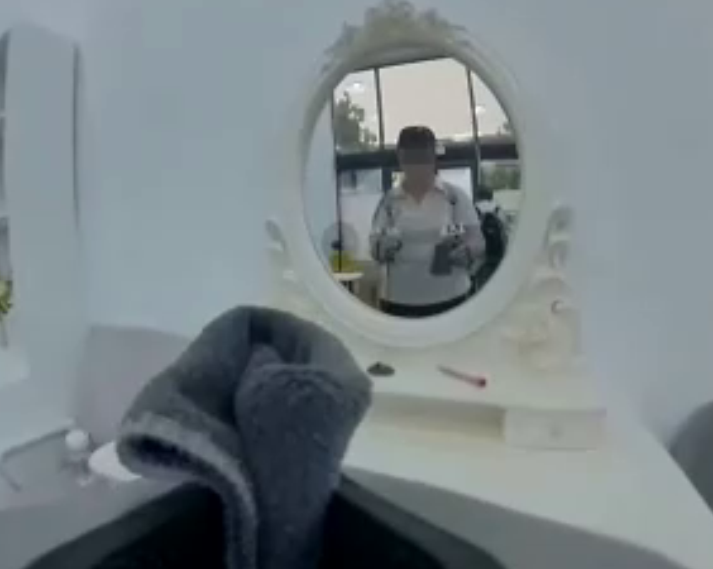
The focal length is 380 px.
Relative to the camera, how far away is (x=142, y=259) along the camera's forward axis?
97.5 cm

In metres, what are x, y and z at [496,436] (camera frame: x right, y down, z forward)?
(0.262, 0.273, 0.677)

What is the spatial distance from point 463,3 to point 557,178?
0.394m

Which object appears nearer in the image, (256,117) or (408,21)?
(408,21)

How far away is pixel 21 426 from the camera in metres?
0.824

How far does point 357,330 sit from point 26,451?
41.40 inches

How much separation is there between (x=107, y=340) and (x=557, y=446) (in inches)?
47.37

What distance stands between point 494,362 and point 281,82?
75.5 cm

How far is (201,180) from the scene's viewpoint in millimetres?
893

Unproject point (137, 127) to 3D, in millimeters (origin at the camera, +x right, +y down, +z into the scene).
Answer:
(-616, -464, 935)

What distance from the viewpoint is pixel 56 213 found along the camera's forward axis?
3.193ft

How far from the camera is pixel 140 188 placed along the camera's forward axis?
0.954m

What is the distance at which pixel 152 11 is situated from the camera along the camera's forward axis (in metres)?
0.872

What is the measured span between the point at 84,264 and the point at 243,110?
74.8 centimetres

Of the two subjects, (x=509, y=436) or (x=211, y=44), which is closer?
(x=509, y=436)

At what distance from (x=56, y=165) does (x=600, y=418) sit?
1548mm

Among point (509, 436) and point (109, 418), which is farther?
point (109, 418)

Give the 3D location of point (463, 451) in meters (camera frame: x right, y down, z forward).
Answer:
(0.191, 0.283, 0.636)

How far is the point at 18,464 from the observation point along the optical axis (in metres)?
0.790

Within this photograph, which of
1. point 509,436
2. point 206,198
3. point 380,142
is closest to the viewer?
point 509,436

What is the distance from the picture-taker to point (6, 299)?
3.443 feet

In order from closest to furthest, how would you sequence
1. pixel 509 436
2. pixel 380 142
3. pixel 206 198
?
pixel 509 436 → pixel 380 142 → pixel 206 198

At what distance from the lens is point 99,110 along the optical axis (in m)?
0.971
